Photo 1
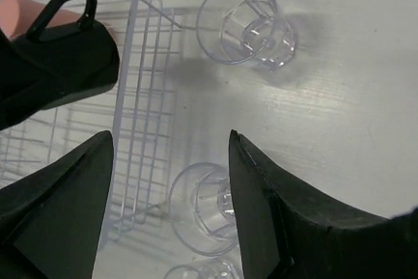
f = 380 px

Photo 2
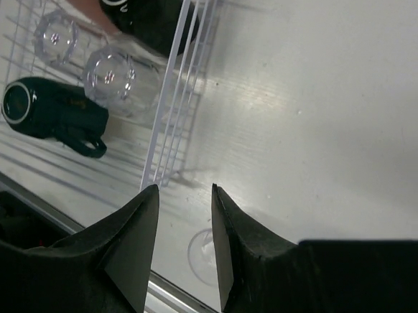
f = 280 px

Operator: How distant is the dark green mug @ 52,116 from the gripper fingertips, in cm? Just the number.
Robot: 25.1
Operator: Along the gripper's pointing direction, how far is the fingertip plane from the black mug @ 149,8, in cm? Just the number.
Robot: 21.2
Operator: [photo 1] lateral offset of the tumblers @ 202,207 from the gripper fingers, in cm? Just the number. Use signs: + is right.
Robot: 2.9
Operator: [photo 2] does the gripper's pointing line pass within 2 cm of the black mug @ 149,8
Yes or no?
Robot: No
